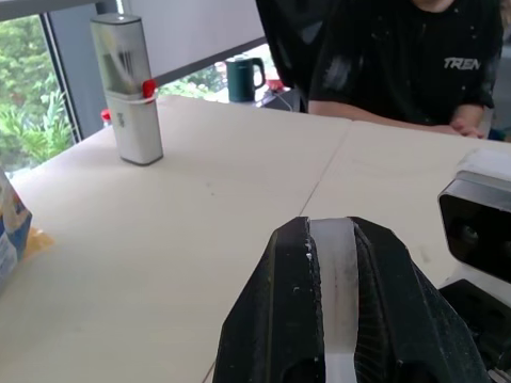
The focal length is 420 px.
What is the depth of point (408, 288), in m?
0.070
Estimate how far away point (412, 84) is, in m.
0.942
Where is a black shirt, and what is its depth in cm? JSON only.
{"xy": [396, 60], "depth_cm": 91.3}
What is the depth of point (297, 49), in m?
1.122
